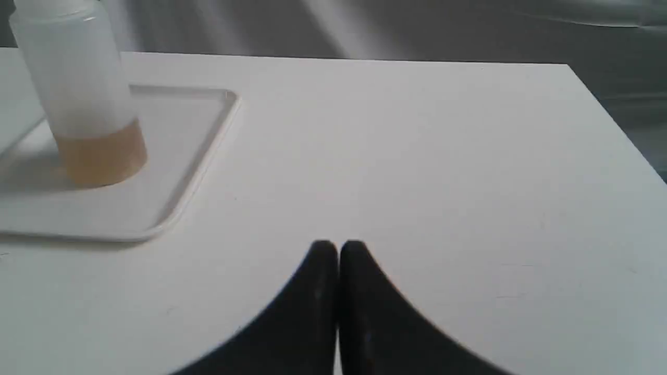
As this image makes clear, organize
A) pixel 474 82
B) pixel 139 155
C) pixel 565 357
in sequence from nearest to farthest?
pixel 565 357
pixel 139 155
pixel 474 82

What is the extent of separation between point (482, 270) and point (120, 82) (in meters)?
0.33

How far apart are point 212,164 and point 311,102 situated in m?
0.17

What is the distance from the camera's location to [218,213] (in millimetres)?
396

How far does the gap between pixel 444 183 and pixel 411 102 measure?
0.17 meters

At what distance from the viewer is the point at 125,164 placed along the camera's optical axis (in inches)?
16.65

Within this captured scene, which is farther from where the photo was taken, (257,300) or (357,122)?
(357,122)

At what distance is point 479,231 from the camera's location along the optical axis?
1.291ft

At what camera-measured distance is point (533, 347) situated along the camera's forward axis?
1.000 feet

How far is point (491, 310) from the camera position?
1.075 ft

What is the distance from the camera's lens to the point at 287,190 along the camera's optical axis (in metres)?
0.43

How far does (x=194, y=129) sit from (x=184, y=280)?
219mm

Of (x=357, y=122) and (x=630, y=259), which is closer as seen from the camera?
(x=630, y=259)

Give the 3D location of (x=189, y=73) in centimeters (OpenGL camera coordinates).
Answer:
(-19.4, 14.0, -63.0)

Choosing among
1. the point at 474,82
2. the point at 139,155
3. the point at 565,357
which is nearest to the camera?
the point at 565,357

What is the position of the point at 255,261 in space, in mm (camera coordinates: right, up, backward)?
(-59, -64, -353)

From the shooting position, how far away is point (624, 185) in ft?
1.51

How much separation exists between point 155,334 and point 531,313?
0.25 meters

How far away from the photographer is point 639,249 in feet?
1.27

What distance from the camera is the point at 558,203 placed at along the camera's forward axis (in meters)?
0.43

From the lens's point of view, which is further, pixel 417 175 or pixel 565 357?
pixel 417 175

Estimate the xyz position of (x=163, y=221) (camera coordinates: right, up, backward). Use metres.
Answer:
(-0.140, -0.037, -0.385)

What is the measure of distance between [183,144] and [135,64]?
233 mm
